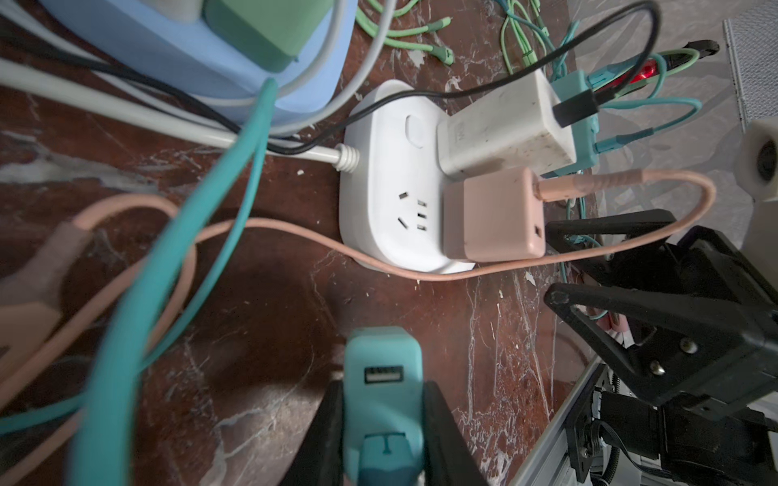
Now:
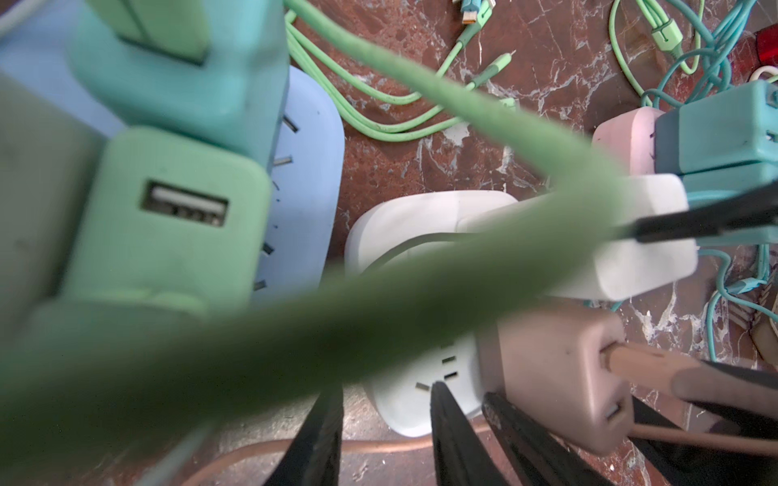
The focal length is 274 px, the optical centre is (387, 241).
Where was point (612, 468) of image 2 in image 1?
[517, 347]
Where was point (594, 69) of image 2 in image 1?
[494, 62]
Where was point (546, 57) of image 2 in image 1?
[467, 38]
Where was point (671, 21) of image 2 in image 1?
[532, 51]
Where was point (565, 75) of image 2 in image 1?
[478, 56]
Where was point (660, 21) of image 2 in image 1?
[527, 49]
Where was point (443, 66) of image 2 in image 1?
[407, 6]
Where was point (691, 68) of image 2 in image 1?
hidden
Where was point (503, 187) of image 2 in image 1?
[446, 112]
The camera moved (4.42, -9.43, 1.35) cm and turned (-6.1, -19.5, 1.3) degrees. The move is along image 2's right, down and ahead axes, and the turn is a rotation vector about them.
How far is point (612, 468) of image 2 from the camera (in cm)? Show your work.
Same point in image 1: (517, 347)
Lens distortion: small, but non-square pixels can throw off triangulation
Estimated depth ≈ 20.7 cm
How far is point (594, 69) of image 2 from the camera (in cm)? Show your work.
Same point in image 1: (494, 62)
Lens distortion: small, but non-square pixels can throw off triangulation
Estimated depth ≈ 21.5 cm
